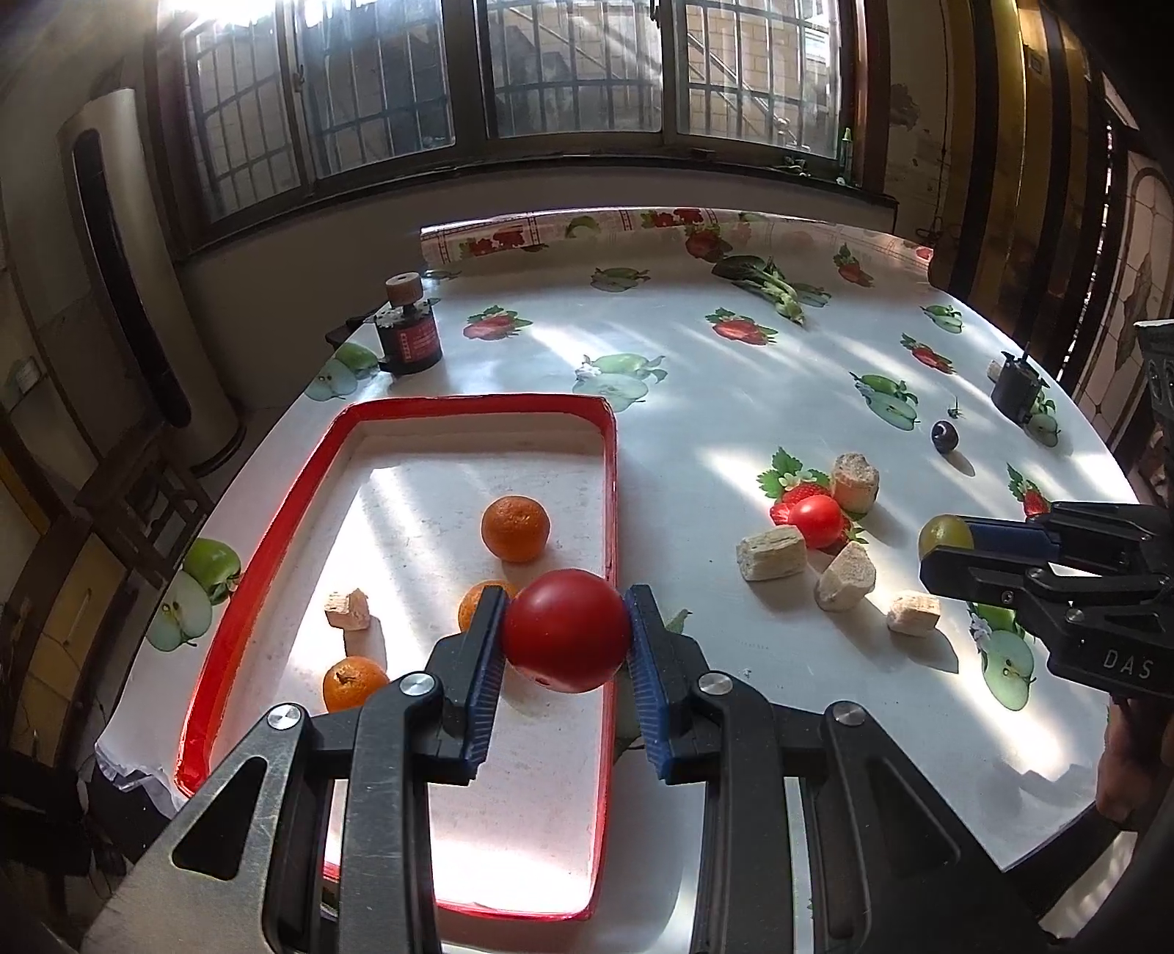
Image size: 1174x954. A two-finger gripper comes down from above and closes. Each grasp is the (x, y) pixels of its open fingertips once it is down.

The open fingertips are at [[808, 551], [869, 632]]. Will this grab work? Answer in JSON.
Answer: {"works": true}

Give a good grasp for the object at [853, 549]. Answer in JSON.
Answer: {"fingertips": [[808, 564], [872, 616]]}

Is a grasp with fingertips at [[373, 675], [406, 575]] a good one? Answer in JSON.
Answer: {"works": false, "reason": "misses"}

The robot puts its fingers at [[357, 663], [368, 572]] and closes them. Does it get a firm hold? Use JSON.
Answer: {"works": true}

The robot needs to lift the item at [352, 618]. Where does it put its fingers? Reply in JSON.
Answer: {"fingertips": [[322, 641], [384, 588]]}

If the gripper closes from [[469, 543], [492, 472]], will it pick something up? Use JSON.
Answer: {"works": false, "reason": "slips"}

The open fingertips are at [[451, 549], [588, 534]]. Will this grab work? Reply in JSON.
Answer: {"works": true}

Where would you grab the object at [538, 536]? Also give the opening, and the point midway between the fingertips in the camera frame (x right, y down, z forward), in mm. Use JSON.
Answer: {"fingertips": [[468, 553], [569, 532]], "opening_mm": 58, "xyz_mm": [-25, 34, 250]}

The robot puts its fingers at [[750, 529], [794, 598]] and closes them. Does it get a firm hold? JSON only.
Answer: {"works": true}

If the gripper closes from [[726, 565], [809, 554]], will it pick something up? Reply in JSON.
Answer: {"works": true}

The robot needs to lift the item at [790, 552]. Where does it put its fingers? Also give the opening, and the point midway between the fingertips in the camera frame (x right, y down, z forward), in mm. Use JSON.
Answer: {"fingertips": [[759, 531], [781, 594]], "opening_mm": 44, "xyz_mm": [115, 45, 232]}

